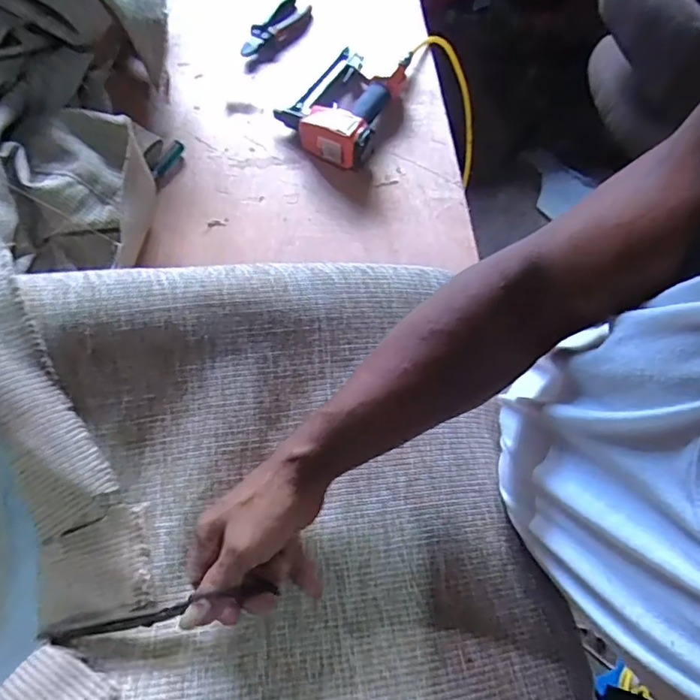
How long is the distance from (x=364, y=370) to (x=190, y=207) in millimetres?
475

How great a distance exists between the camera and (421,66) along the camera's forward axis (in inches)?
33.90

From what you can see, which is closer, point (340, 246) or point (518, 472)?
point (518, 472)

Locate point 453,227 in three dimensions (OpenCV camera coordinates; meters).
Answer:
(0.150, -0.178, 0.772)

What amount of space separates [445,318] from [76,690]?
0.38 m

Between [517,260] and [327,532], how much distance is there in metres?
0.27

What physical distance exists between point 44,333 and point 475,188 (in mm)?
1337

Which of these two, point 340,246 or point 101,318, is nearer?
point 101,318

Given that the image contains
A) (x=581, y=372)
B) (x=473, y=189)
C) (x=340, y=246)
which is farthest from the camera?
(x=473, y=189)

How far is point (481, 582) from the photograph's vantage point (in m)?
0.46

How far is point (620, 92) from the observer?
1.19 meters

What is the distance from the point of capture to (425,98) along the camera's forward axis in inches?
33.31

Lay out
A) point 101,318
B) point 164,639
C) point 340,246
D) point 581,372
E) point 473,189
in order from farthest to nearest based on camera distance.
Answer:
point 473,189, point 340,246, point 101,318, point 164,639, point 581,372

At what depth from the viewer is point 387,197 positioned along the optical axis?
78.8cm

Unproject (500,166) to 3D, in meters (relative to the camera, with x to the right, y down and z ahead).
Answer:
(0.447, -0.546, 1.577)

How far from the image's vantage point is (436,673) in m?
0.42

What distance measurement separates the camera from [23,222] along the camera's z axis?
26.27 inches

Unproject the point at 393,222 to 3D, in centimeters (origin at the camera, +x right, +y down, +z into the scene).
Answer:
(6.1, -18.0, 75.1)

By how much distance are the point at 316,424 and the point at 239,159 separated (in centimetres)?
55.0

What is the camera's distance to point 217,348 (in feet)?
1.58

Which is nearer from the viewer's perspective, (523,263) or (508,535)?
(523,263)

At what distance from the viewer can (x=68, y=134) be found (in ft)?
2.25

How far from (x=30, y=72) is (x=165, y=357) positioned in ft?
1.65
